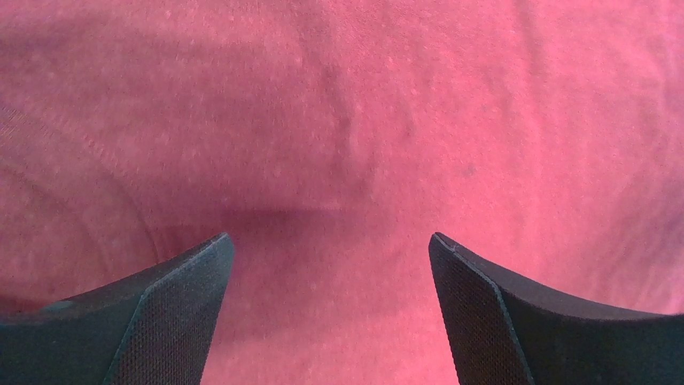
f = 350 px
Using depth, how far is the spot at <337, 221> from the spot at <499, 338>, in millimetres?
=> Approximately 109 mm
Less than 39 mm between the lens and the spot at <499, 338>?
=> No
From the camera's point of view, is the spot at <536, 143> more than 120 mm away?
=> Yes
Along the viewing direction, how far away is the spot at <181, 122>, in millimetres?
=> Approximately 142 mm
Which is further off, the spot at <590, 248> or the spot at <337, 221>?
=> The spot at <590, 248>
